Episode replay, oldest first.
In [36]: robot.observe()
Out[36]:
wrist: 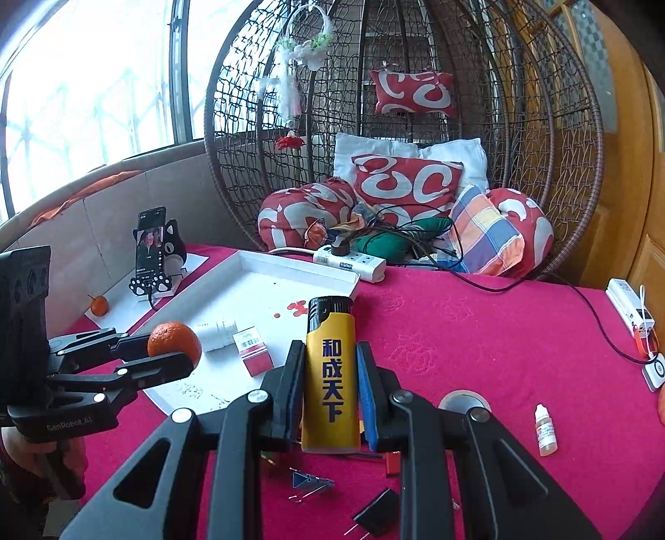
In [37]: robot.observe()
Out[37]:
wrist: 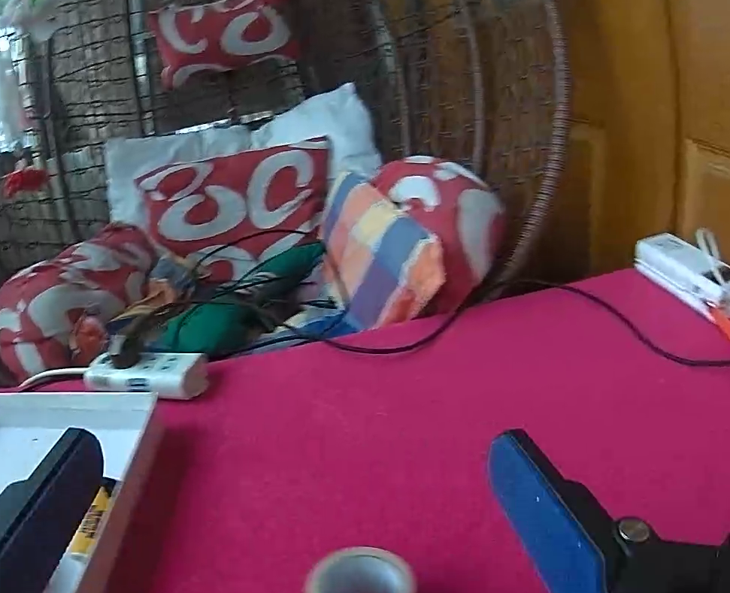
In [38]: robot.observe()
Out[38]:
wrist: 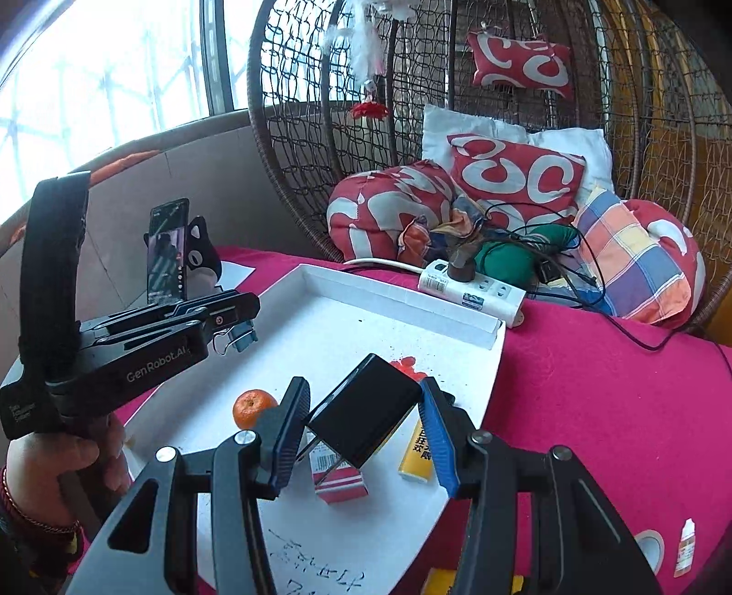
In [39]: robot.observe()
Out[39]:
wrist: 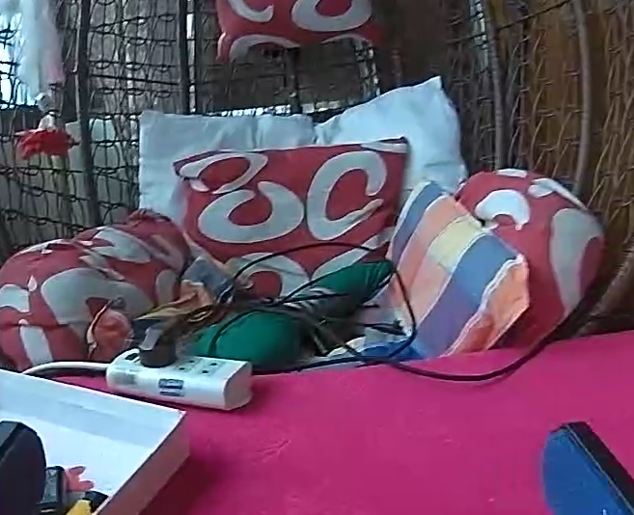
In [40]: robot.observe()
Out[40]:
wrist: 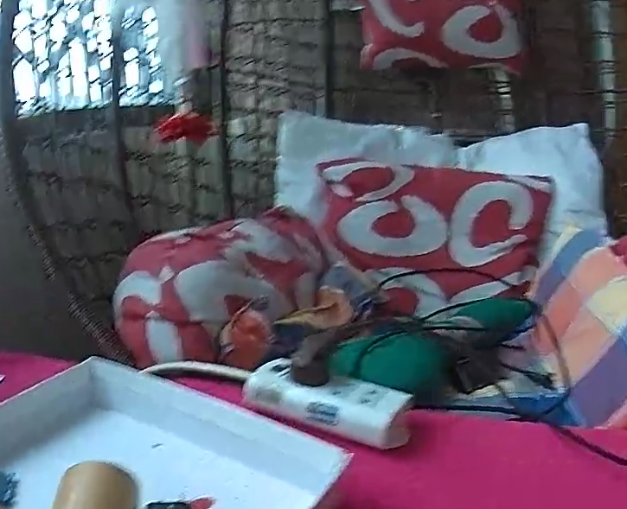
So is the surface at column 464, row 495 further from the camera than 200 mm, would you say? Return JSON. {"value": true}
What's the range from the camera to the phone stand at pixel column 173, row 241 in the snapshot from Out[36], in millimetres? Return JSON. {"value_mm": 464}
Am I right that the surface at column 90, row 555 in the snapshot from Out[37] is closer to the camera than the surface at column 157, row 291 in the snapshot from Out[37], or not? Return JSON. {"value": true}
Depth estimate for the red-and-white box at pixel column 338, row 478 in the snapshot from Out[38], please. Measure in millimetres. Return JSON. {"value_mm": 156}
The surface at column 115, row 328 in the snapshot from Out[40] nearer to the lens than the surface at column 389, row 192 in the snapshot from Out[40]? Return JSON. {"value": true}
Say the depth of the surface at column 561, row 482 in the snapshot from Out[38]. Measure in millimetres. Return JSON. {"value_mm": 51}
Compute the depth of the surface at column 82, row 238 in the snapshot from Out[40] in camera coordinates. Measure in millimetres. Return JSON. {"value_mm": 599}
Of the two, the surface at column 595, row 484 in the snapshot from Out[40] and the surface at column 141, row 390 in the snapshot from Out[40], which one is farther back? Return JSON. {"value": "surface at column 141, row 390 in the snapshot from Out[40]"}
